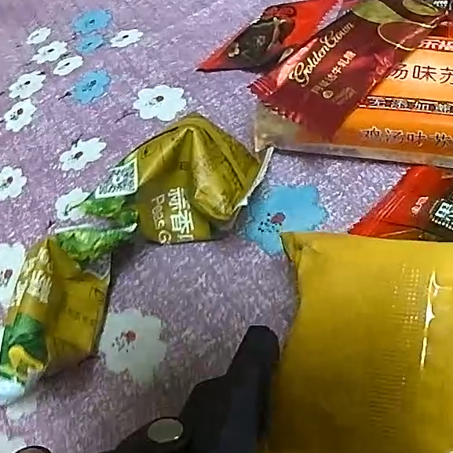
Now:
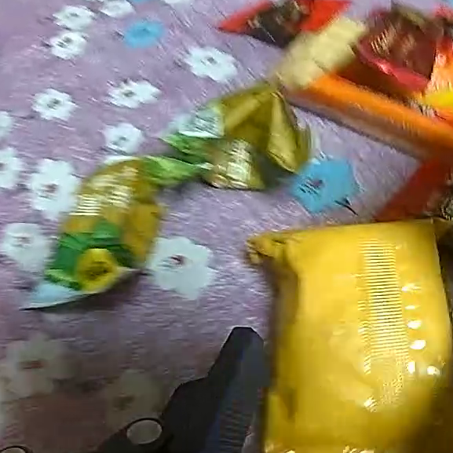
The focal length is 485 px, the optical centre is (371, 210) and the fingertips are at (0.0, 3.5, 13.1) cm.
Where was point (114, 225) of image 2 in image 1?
[29, 318]
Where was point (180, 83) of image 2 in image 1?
[128, 132]
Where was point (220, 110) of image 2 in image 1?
[138, 160]
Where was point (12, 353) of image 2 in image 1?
out of view
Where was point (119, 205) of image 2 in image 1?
[32, 294]
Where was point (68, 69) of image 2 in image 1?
[20, 142]
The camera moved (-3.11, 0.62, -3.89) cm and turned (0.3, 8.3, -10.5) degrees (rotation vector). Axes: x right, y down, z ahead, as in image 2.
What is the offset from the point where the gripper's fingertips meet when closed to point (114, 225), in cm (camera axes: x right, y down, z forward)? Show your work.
Match in image 1: (29, 318)
Lens distortion: too large to triangulate
Depth by eye ≈ 12.5 cm
Right of the camera ≈ -7.4 cm
Down from the camera ≈ 0.4 cm
Offset = (right, down, depth) − fingertips = (-7.4, 0.4, 12.5) − (0.0, 3.5, 13.1) = (-7.4, -3.1, -0.6) cm
Is that point where the fingertips would close? no
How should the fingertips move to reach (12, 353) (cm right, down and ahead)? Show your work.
Match in image 1: out of view, so can't triangulate
Depth by eye ≈ 11.2 cm
Right of the camera ≈ -10.8 cm
Down from the camera ≈ 4.3 cm
Offset = (right, down, depth) − fingertips = (-10.8, 4.3, 11.2) − (0.0, 3.5, 13.1) = (-10.8, 0.8, -1.9) cm
Is that point where the fingertips would close? no
